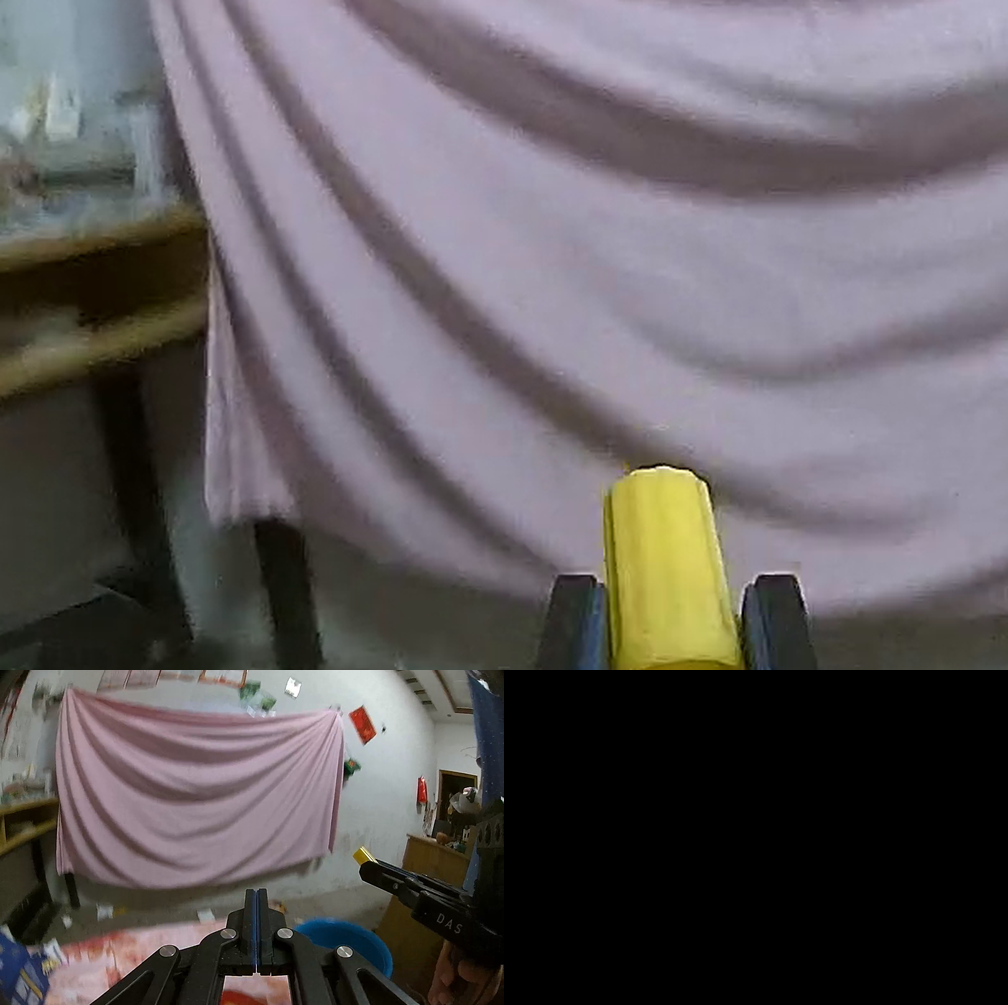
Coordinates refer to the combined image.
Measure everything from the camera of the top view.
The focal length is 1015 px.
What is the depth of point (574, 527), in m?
1.118
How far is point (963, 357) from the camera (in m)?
1.014
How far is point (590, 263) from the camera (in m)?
1.100
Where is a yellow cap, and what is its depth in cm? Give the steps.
Location: (659, 588)
Edge pixels: (608, 598), (729, 588)
Apparent span = √((729 - 608)² + (598 - 588)²) = 121 px
Physical span ≈ 1.4 cm
Depth = focal length · physical span / apparent span = 1015 · 1.4 / 121 = 11.7 cm
